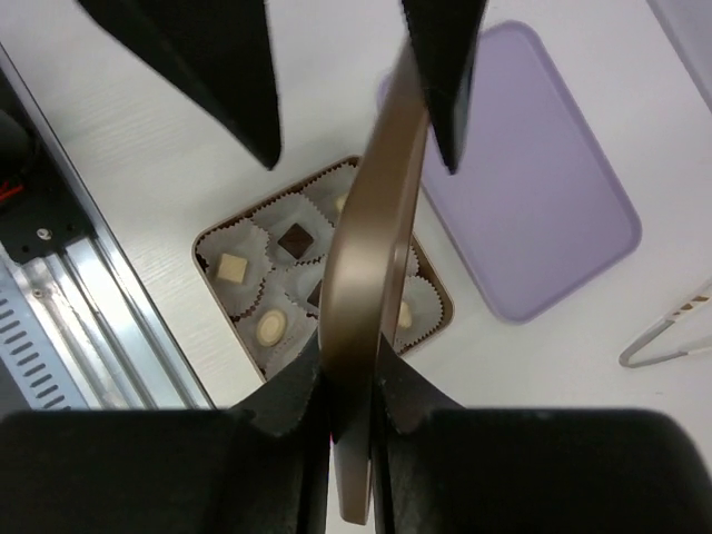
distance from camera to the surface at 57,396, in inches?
15.0 inches

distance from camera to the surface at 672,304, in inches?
20.3 inches

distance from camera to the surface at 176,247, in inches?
16.5 inches

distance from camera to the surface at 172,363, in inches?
16.0 inches

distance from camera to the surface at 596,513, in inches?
1.2 inches

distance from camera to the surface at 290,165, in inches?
17.6 inches

